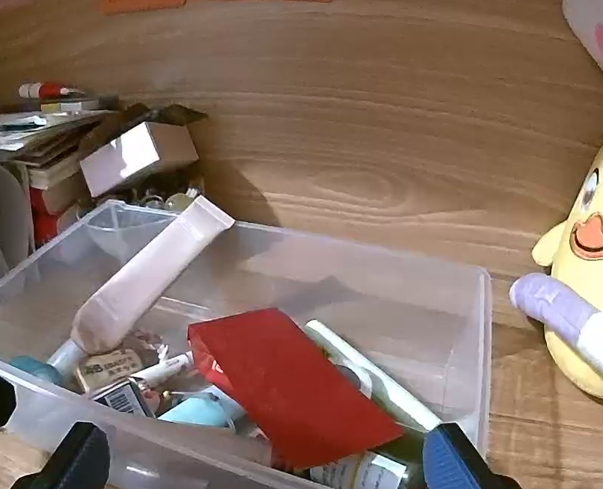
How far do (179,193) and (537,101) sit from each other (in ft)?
0.939

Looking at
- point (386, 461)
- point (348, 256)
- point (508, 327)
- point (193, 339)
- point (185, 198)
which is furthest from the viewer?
point (185, 198)

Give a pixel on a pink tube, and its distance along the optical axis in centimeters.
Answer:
[145, 278], 26.6 centimeters

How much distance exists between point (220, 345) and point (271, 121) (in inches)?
8.17

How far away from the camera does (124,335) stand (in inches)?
10.24

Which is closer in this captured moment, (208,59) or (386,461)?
(386,461)

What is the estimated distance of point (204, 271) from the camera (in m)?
0.309

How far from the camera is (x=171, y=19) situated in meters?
0.348

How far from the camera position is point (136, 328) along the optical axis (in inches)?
12.05

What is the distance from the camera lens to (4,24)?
0.377m

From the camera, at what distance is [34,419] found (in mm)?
186

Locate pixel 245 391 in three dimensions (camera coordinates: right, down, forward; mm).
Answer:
(-25, 65, 198)

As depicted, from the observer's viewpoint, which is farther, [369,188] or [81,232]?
[369,188]

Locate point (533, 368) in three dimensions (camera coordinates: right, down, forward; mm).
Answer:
(161, 79, 281)

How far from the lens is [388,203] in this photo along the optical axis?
37.8cm

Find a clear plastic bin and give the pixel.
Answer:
(459, 293)

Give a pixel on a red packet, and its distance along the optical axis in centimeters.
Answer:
(287, 390), 20.2 centimeters

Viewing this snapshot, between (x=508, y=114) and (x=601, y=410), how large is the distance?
21.9 cm

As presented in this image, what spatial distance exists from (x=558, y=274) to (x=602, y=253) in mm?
41

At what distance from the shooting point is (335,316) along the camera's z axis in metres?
0.292
